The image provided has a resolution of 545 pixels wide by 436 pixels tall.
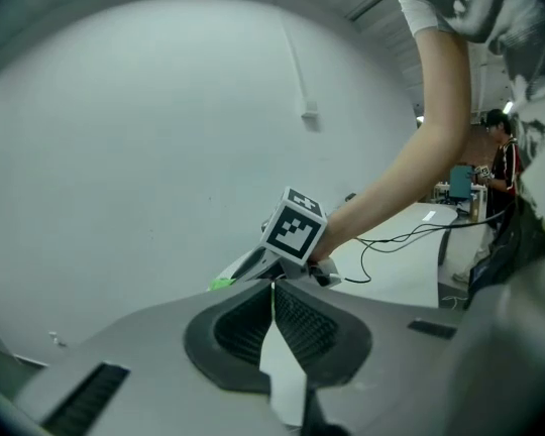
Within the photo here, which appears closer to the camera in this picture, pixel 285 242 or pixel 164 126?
pixel 285 242

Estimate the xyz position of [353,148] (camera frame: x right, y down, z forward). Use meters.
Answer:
(0.516, -0.427, 0.831)

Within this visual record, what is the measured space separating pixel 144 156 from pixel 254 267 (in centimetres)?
56.1

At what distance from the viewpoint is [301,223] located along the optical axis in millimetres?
182

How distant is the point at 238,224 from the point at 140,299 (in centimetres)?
55.6

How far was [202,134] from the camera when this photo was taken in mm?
498

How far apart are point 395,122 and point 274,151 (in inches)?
53.83

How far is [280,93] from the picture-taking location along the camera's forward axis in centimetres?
58.4

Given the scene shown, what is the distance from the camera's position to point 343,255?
45.5 centimetres

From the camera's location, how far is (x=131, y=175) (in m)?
0.42

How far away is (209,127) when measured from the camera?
502mm

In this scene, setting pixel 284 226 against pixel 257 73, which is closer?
pixel 284 226

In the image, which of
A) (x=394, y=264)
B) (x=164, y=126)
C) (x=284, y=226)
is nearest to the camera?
(x=284, y=226)

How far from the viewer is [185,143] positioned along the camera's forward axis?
0.48 meters

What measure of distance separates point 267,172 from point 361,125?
789 millimetres

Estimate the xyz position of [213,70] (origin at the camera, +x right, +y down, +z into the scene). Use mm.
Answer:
(-252, -622, 444)

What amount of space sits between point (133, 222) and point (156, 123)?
1.258 feet

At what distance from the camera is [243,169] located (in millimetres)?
591

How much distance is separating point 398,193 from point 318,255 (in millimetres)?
154

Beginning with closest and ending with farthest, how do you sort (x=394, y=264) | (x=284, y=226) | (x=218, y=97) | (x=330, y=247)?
(x=284, y=226) → (x=330, y=247) → (x=394, y=264) → (x=218, y=97)

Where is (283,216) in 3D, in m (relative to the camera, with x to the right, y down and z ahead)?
(0.013, -0.002, 0.181)

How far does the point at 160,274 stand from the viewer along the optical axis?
20.59 inches

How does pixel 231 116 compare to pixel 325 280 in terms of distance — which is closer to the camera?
pixel 325 280
